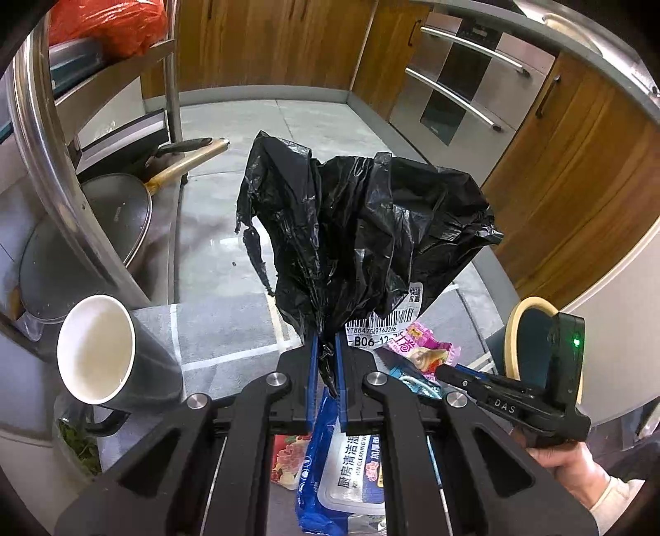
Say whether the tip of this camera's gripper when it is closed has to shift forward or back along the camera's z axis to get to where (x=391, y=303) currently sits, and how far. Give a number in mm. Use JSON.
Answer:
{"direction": "back", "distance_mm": 23}

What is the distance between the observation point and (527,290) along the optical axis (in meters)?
0.535

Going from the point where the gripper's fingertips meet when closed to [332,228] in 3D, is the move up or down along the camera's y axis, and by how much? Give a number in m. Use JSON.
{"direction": "up", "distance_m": 0.052}

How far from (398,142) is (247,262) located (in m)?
0.853

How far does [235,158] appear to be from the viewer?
81.0cm

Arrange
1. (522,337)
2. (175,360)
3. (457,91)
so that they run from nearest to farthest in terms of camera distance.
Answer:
(175,360), (522,337), (457,91)

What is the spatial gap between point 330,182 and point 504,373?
14.10 inches

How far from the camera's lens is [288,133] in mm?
977

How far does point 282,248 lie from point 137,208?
1.285 ft

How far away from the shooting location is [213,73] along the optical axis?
0.934 meters

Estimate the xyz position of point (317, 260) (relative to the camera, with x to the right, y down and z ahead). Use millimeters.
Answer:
(-4, -4, 98)

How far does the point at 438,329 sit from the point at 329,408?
7.55 inches

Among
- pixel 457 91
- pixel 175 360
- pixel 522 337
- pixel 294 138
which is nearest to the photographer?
pixel 175 360

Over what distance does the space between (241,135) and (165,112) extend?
0.442m

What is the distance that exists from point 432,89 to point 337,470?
1077mm

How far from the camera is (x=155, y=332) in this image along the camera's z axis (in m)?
0.233

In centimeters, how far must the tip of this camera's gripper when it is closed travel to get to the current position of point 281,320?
16.1

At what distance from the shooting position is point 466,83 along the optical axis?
1.836 feet

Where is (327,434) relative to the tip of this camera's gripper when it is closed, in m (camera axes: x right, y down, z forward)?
(0.000, 0.099, 0.046)

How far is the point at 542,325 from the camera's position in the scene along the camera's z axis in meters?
0.355

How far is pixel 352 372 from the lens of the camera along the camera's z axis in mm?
81

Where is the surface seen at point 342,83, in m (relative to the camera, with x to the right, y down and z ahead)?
(0.090, -1.119, 1.212)

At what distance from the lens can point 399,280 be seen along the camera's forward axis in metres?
0.109

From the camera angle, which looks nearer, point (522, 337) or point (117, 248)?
point (117, 248)

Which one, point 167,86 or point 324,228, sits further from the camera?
point 167,86

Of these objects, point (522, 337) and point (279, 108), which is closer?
point (522, 337)

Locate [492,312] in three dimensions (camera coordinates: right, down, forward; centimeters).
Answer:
(50.6, 12.7, 65.2)
